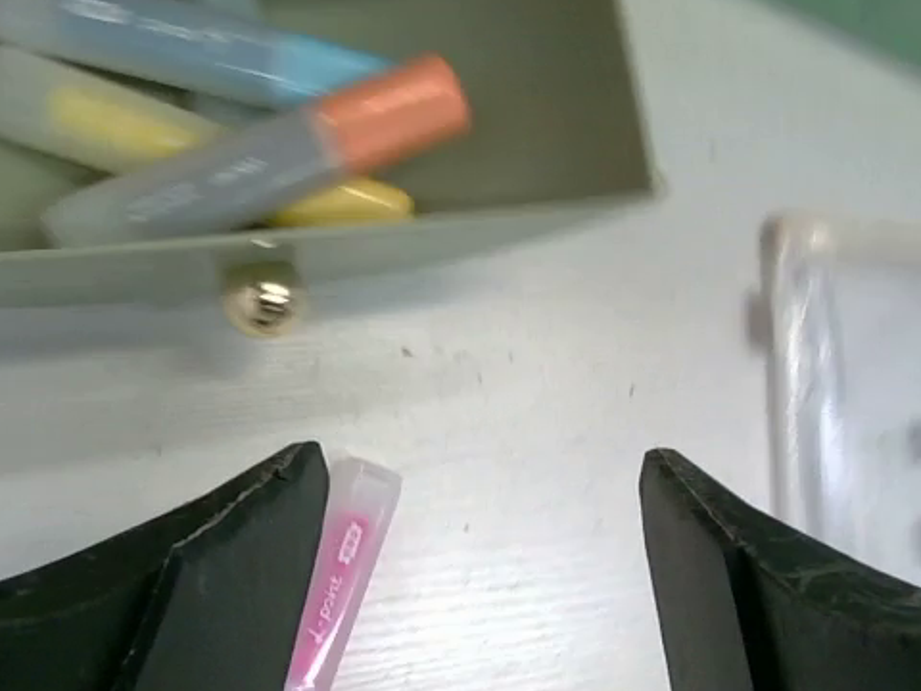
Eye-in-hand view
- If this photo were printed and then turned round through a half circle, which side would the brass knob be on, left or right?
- right
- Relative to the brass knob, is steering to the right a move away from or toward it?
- away from
